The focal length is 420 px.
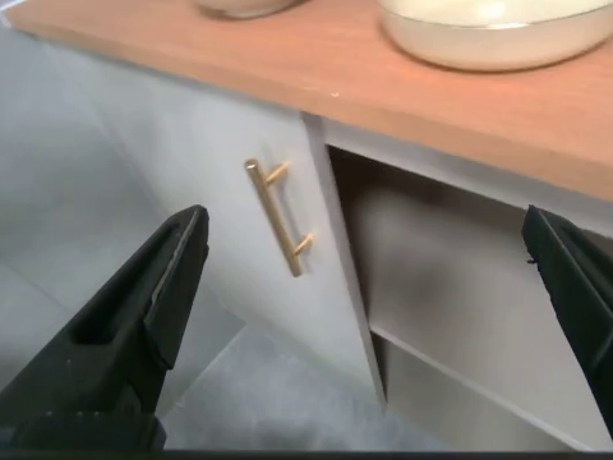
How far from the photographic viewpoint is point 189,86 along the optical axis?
1.153ft

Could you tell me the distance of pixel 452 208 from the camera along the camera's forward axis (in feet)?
2.146

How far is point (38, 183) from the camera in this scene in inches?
23.75

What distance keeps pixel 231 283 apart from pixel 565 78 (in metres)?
0.646

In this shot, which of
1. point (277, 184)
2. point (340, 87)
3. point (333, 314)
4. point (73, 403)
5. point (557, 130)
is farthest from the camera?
point (333, 314)

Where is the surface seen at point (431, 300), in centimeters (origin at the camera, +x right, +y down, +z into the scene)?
(17.2, 9.7, 55.8)

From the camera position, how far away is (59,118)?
589mm

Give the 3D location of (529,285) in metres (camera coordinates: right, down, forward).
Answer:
(0.301, 0.075, 0.536)

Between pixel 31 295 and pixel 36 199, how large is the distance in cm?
15.2

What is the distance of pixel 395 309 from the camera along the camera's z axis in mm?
562

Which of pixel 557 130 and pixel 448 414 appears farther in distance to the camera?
pixel 448 414

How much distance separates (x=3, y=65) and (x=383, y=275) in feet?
1.818

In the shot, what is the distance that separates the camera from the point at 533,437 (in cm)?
64.4

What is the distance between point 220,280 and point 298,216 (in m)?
0.459

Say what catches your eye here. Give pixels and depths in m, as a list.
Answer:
- shallow pale-yellow dish (502, 31): 0.188 m

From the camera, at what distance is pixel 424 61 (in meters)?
0.232

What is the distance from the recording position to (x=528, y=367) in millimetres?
466

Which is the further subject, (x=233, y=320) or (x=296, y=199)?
(x=233, y=320)
